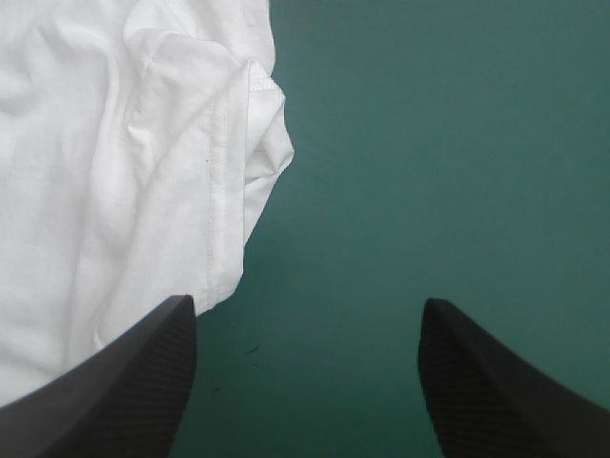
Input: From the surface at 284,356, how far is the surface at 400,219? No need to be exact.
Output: 0.12 m.
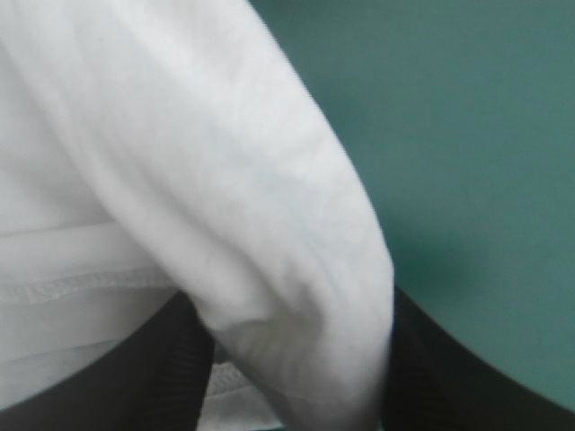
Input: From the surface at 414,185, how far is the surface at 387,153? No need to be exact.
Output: 0.01 m.
